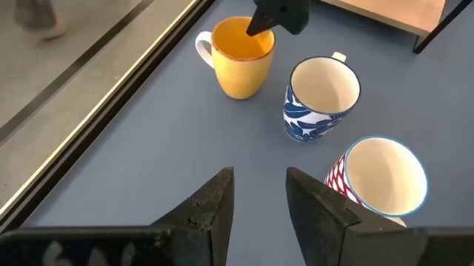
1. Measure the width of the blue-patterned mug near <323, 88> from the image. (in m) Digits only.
0.102
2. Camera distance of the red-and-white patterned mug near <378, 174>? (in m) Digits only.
0.296
